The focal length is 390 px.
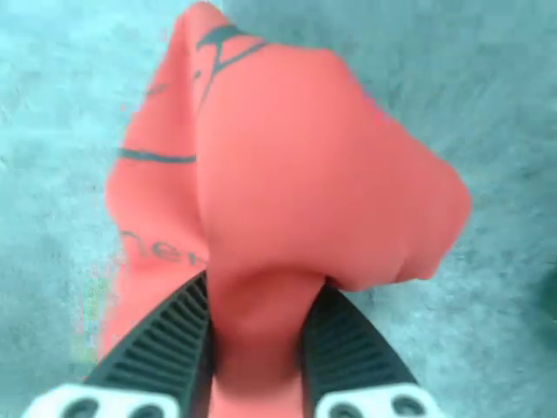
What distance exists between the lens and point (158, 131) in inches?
7.27

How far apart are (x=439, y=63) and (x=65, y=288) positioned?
23.6 cm

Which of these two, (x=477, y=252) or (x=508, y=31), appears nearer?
(x=508, y=31)

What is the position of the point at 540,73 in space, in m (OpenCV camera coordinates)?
(0.114, -0.061, 0.177)

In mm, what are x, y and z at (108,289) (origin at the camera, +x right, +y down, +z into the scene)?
(-103, 46, 228)

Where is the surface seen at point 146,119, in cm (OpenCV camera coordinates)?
(-6.8, -4.3, 19.0)

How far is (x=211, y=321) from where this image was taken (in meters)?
0.107

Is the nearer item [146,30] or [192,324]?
[192,324]

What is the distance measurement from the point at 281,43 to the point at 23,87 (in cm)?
13.7

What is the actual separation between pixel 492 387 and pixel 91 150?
0.251 m

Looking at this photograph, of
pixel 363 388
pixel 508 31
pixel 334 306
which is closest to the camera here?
pixel 363 388

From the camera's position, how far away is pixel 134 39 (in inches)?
7.59

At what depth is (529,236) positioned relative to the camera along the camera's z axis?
7.67 inches

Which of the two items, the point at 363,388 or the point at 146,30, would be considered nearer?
the point at 363,388

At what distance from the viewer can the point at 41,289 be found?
0.234m

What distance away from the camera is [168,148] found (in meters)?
0.183

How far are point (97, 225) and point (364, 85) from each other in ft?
0.529

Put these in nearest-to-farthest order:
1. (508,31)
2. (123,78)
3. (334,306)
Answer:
1. (334,306)
2. (508,31)
3. (123,78)

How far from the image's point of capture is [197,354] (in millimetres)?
90

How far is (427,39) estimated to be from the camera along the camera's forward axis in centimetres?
17.9

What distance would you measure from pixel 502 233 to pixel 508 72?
0.251ft

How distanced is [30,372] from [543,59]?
0.333 m

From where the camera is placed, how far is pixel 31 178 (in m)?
0.218
